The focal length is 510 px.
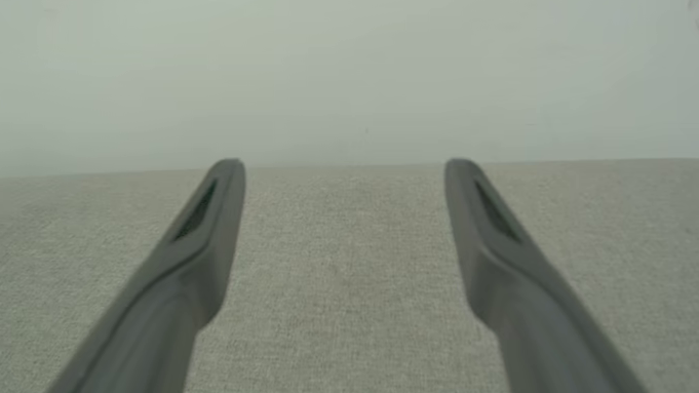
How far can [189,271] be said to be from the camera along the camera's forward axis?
8.1cm

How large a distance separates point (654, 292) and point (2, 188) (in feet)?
1.981

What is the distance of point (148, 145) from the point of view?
2.344 ft

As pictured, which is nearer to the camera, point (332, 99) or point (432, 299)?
point (432, 299)

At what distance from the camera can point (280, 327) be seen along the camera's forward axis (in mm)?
298

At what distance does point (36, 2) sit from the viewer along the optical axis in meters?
0.627

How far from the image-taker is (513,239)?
8.6 cm

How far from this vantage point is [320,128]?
67.2 centimetres

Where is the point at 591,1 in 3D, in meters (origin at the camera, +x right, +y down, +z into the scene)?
(0.280, -0.225, 0.557)

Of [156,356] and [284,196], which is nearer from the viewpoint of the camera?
[156,356]

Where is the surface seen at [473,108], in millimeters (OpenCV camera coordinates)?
(159, -114, 635)

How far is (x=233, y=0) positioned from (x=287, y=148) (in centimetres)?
20.9

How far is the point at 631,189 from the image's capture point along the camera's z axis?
0.418 metres

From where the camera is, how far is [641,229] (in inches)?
14.30

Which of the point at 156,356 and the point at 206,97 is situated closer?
the point at 156,356

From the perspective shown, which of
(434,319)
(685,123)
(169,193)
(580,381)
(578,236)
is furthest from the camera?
(685,123)

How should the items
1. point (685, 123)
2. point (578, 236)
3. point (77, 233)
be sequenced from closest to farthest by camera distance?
point (578, 236), point (77, 233), point (685, 123)

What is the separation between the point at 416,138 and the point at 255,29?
0.253 metres

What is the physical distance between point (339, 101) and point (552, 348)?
0.601 meters

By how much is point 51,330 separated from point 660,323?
35.9cm

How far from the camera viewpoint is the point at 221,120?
2.238 ft

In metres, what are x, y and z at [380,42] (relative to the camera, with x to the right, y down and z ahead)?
(0.038, -0.192, 0.606)

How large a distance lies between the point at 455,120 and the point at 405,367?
43.5 centimetres
